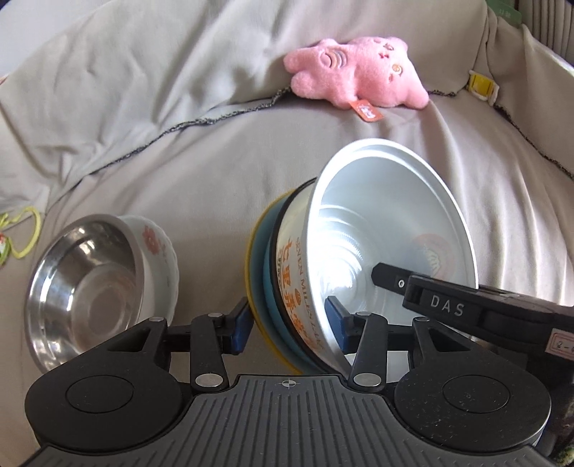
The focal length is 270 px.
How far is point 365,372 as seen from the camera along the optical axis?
0.205 feet

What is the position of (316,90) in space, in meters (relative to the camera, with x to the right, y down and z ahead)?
(0.046, -0.236, 0.384)

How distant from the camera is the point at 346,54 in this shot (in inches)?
13.91

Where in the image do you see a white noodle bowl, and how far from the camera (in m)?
[390,248], 0.171 m

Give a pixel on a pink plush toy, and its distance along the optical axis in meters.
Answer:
[358, 75], 0.364 meters

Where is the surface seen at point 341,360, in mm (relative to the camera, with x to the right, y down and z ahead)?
(22, 50, 99)

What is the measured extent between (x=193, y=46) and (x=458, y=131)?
46.2cm

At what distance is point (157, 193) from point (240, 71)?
9.78 inches

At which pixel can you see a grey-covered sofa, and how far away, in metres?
[201,168], 0.349 metres

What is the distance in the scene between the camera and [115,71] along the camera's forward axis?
31.5 centimetres

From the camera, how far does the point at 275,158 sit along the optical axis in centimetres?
34.6

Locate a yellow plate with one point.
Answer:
(249, 266)

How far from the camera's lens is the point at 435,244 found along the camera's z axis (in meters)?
0.157

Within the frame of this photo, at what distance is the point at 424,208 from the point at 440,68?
53.8 centimetres

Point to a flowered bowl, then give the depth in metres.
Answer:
(160, 252), 0.256 metres

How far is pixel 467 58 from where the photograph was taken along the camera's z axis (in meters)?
0.428

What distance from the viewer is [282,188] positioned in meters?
0.316

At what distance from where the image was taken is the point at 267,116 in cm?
40.4

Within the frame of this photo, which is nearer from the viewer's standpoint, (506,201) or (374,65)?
(506,201)

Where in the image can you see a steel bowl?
(82, 290)

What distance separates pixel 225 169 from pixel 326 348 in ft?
0.971

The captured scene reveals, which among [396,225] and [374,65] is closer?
[396,225]

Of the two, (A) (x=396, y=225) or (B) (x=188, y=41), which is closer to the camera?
(A) (x=396, y=225)
